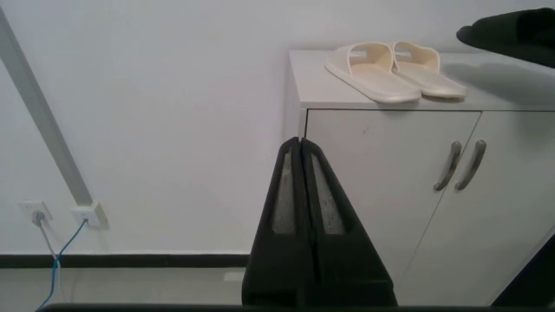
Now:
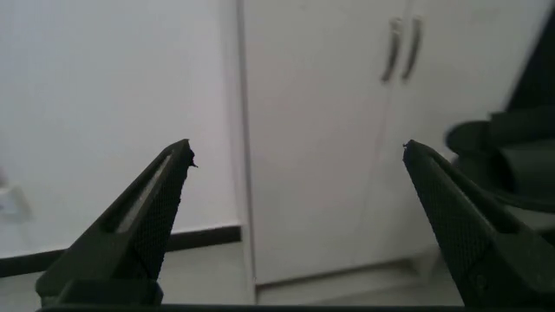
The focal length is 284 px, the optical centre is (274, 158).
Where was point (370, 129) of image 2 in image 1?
[416, 223]
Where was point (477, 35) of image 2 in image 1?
[544, 155]
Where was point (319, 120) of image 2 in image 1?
[368, 215]
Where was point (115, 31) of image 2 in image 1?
[191, 93]
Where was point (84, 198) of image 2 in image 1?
[150, 218]
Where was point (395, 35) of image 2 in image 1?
[454, 154]
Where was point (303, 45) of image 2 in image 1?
[362, 162]
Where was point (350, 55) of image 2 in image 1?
[407, 170]
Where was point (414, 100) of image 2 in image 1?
[465, 204]
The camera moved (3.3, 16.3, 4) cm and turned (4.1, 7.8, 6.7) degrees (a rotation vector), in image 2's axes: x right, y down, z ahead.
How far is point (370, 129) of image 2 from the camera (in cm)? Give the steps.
In image 1: (416, 223)
Lens distortion: small
Without the rotation = (416, 223) rotated by (-4.1, -7.8, -6.7) degrees = (380, 226)
Disparity in y = 226 - 129 = 97 px
Pixels from centre = 226 - 158 = 68 px
Depth = (focal length · move down - pixels from centre · move ahead) / disparity = (284 · 16.3 - 68 · 4) / 97 = (4629.2 - 272) / 97 = 4357.2 / 97 = 44.9 cm
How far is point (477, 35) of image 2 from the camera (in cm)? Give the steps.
In image 1: (544, 155)
Lens distortion: too large to triangulate
Depth ≈ 40.4 cm
